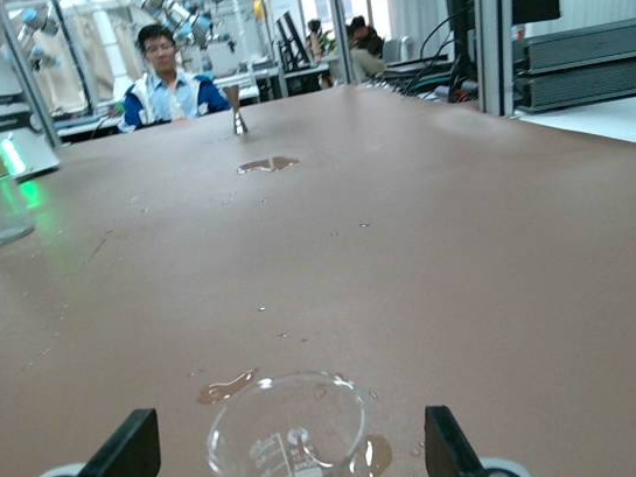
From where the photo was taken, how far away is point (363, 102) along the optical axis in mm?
1267

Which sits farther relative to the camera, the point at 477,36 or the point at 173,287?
the point at 477,36

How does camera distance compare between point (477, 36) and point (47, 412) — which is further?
point (477, 36)

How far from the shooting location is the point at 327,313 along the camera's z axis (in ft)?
1.01

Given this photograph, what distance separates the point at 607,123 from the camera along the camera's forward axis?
0.65 meters

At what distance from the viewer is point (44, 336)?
1.150 ft

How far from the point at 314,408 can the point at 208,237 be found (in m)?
0.30

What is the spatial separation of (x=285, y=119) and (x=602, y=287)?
105.9 centimetres

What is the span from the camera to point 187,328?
32.1 centimetres

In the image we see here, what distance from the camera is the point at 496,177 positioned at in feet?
1.60

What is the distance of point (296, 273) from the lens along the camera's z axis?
37.0 centimetres

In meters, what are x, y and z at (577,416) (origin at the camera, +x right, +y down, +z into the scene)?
(0.113, 0.078, 0.191)

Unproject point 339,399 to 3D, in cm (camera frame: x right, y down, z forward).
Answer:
(1.1, 8.3, 23.0)

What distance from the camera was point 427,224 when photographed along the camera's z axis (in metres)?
0.41

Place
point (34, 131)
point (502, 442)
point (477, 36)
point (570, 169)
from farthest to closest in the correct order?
1. point (34, 131)
2. point (477, 36)
3. point (570, 169)
4. point (502, 442)

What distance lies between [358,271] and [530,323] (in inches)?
5.30

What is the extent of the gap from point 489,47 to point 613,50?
242 mm

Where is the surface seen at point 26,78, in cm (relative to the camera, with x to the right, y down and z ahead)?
(-104.4, -57.2, 162.8)

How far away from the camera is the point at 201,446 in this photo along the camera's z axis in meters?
0.22

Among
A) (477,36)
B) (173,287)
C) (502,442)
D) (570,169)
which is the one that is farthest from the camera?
(477,36)

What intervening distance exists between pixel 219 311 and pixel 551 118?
674 mm

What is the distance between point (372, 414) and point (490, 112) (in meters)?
0.64

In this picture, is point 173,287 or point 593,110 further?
point 593,110
